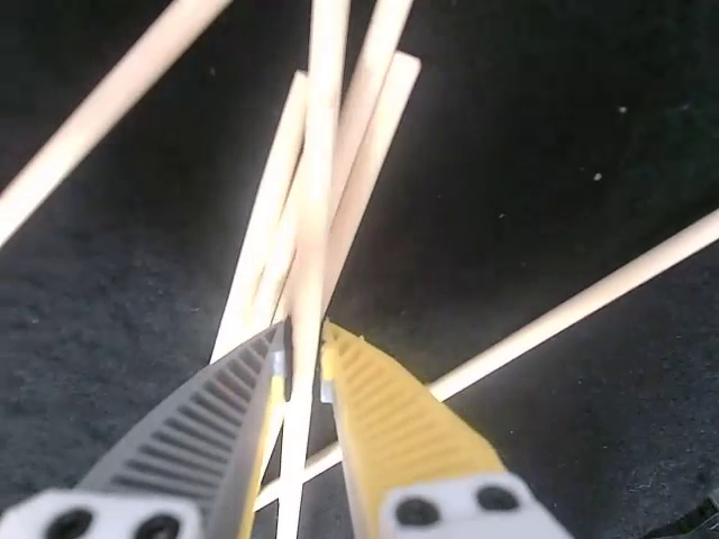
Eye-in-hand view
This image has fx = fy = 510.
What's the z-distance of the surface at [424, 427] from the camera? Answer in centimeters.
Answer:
The surface at [424, 427] sits about 9.3 cm away.
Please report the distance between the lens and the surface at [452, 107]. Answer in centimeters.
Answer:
It's roughly 11.0 cm from the lens.
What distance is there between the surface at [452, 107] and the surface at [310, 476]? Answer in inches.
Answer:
Straight line: 4.8 in.
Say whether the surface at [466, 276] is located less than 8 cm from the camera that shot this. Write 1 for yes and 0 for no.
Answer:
0
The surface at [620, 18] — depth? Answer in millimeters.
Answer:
Roughly 103 mm from the viewpoint.
